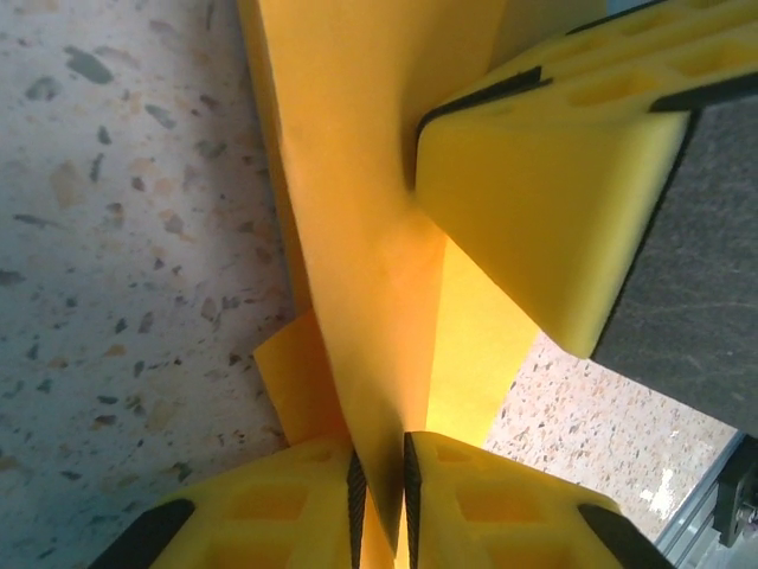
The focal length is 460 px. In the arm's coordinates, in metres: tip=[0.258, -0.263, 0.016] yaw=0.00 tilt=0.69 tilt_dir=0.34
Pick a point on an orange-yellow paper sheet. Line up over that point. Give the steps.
Orange-yellow paper sheet: at (348, 74)
Going straight down, the gripper lands at: (385, 453)
Offset right in the image ~ -0.008 m
Offset up in the image ~ 0.069 m
Image right, in the arm's axes = (cos(yaw), sin(yaw)) = (cos(0.00), sin(0.00)) = (1.000, 0.000)
Image up, in the arm's axes = (-sin(yaw), cos(yaw)) = (0.000, 1.000)
Move = offset right * image right + offset up * image up = -0.008 * (1.000, 0.000) + 0.069 * (0.000, 1.000) = (-0.008, 0.069) m
New position = tip + move = (0.258, -0.263) + (-0.008, 0.069) = (0.250, -0.194) m
Distance to move = sqrt((-0.008)**2 + 0.069**2) = 0.069 m
Lined up before moving (within 0.02 m)? 0.069 >= 0.02, so no
